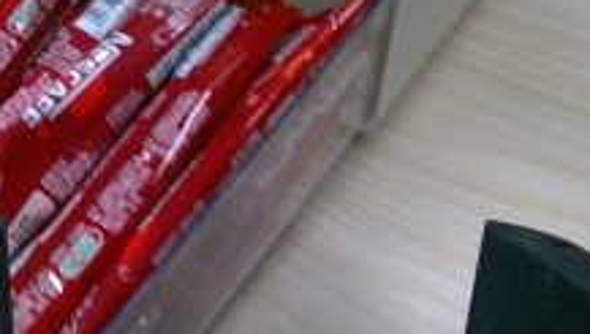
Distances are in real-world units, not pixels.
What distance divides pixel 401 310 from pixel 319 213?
1.79 inches

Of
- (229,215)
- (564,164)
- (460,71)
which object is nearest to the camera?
(229,215)

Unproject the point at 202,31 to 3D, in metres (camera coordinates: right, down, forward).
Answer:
(-0.027, -0.040, 0.173)

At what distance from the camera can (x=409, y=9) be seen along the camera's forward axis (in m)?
0.19

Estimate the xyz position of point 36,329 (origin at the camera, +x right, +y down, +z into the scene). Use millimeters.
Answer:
(-58, 37, 125)

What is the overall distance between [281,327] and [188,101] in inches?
3.26

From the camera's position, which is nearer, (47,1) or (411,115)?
(47,1)

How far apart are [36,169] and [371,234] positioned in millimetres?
120

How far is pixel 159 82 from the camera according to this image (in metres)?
0.17

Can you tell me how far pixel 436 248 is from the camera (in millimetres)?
216

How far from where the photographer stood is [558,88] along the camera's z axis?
0.27 m

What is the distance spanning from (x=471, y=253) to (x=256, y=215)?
0.272ft

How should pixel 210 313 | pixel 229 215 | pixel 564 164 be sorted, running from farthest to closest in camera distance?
1. pixel 564 164
2. pixel 210 313
3. pixel 229 215

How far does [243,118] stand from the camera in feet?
0.51

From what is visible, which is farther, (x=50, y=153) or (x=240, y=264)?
(x=240, y=264)

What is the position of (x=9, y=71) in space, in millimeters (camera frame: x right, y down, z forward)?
(-88, -30, 173)

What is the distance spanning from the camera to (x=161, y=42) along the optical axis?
16.6cm

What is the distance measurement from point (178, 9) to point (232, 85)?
2.8 cm

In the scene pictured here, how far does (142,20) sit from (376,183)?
10.9 cm

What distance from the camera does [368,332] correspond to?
0.643ft

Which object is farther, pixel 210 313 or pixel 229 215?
pixel 210 313

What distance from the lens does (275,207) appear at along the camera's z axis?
18.5 cm

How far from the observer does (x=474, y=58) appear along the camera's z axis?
0.27m
